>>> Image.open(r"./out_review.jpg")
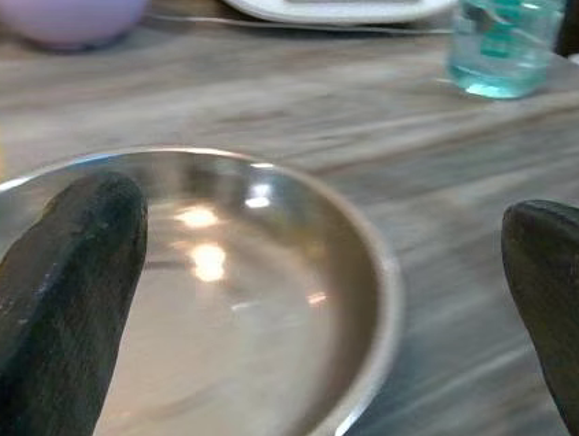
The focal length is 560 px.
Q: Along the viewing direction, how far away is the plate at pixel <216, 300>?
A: The camera is 21.7 cm from the plate at pixel <216, 300>.
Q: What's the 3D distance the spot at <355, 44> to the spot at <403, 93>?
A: Somewhere around 10.2 cm.
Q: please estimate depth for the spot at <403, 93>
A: The spot at <403, 93> sits about 39.1 cm away.
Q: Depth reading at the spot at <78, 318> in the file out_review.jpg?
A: Roughly 7.1 cm.
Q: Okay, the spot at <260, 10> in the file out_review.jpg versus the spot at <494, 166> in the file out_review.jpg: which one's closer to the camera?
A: Pretty sure it's the spot at <494, 166> in the file out_review.jpg.
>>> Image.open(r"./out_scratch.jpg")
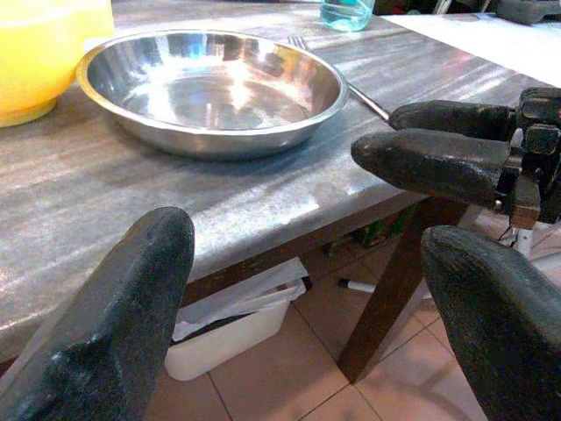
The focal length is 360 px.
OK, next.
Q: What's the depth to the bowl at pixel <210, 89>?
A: Depth: 26.3 cm.
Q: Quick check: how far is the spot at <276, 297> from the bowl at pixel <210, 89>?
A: It comes to 52.1 cm.
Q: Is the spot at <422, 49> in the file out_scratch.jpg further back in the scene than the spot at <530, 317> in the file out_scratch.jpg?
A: yes
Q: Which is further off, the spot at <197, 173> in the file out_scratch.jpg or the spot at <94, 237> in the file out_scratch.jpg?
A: The spot at <197, 173> in the file out_scratch.jpg, it's more distant.
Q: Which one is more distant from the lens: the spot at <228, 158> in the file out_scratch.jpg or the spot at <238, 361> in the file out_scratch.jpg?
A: That would be the spot at <238, 361> in the file out_scratch.jpg.
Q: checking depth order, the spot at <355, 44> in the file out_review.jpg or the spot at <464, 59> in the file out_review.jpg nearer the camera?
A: The nearer one is the spot at <464, 59> in the file out_review.jpg.
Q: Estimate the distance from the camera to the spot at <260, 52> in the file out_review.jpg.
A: I'd estimate 44.6 cm.
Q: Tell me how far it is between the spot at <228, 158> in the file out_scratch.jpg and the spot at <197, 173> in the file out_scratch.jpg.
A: Estimated: 1.9 cm.
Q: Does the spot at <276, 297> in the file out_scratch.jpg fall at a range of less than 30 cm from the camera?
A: no
